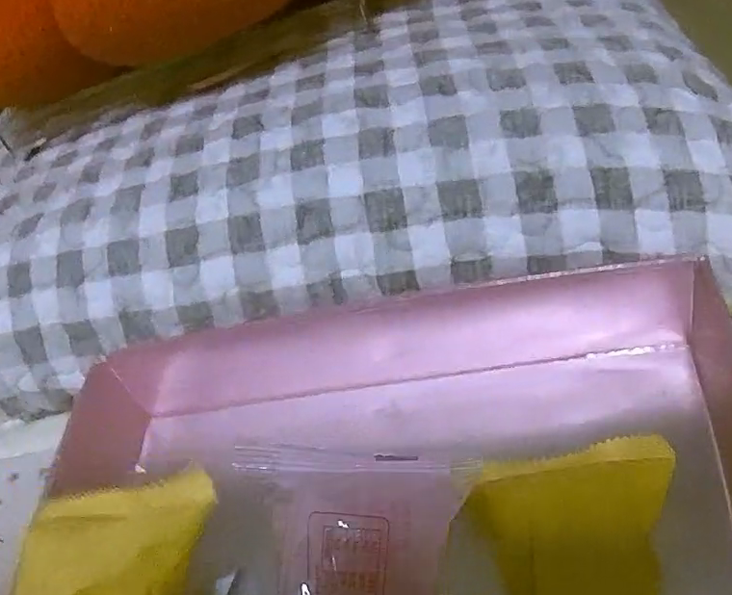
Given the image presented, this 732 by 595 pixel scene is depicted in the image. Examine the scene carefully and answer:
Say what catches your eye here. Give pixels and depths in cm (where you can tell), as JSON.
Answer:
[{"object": "pink box", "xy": [407, 355], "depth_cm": 28.1}, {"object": "clear-wrapped pink snack packet", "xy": [350, 567]}]

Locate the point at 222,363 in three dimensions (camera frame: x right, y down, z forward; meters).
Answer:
(-0.059, 0.026, 0.292)

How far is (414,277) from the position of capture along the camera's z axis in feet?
0.94

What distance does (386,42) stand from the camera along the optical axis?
0.38 metres

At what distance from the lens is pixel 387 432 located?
10.63 inches

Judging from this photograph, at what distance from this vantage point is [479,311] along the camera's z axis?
0.27 metres

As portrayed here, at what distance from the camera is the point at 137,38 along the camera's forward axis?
348 mm

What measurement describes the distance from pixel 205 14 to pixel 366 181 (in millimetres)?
135

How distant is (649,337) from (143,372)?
0.685 feet

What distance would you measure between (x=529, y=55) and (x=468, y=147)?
0.244ft

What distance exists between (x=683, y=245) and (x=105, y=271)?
248mm

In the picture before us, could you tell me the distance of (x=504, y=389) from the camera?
27.0 centimetres

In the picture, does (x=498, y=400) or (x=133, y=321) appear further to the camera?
(x=133, y=321)

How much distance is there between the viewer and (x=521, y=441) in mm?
250

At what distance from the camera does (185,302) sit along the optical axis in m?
0.31

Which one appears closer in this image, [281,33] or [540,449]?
[540,449]

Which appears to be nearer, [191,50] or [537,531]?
[537,531]

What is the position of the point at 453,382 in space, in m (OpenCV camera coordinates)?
(0.034, 0.033, 0.279)
